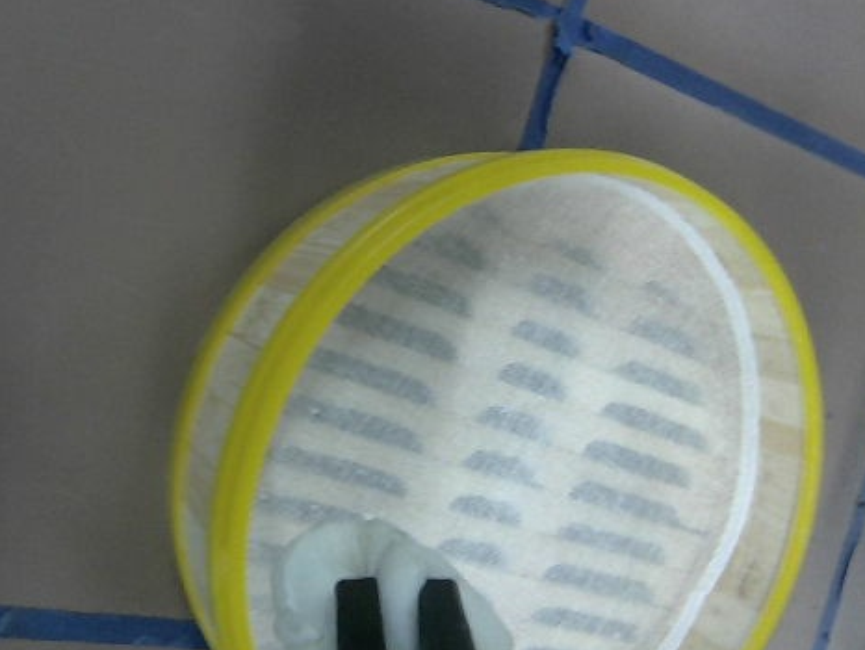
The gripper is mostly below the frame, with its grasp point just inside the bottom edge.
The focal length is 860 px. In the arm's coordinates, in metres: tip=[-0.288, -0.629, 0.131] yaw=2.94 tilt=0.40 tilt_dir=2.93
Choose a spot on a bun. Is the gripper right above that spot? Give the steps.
Bun: pixel (329, 567)
Going straight down, the gripper lands at: (207, 464)
Gap right in the picture ≈ -0.007 m, ignoring height (the point only appears right of the landing spot because of the viewpoint)
Gap up in the picture ≈ 0.011 m, ignoring height (the point only appears below the landing spot because of the viewpoint)
Picture right, in the arm's axes = (cos(yaw), sin(yaw)) = (cos(2.94), sin(2.94)) = (-0.980, 0.200)
Picture up, in the arm's axes = (-sin(yaw), cos(yaw)) = (-0.200, -0.980)
Move = gap right · picture right + gap up · picture up = -0.007 · (-0.980, 0.200) + 0.011 · (-0.200, -0.980) = (0.005, -0.012) m
Target = tip + move = (-0.288, -0.629) + (0.005, -0.012) = (-0.283, -0.641) m
Distance to move = √(0.005² + (-0.012)²) = 0.013 m
Lined up (within 0.02 m)? 0.013 < 0.02, so yes
